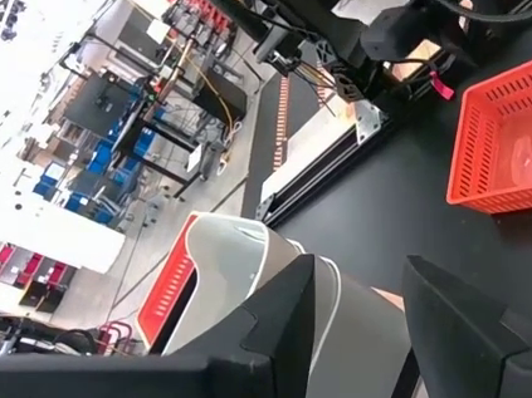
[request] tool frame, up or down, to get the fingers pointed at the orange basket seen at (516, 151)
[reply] Shift down.
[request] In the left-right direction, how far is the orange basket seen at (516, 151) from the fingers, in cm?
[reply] 19.7 centimetres to the right.
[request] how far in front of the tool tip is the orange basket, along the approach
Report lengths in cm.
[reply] I'd say 33.4 centimetres.
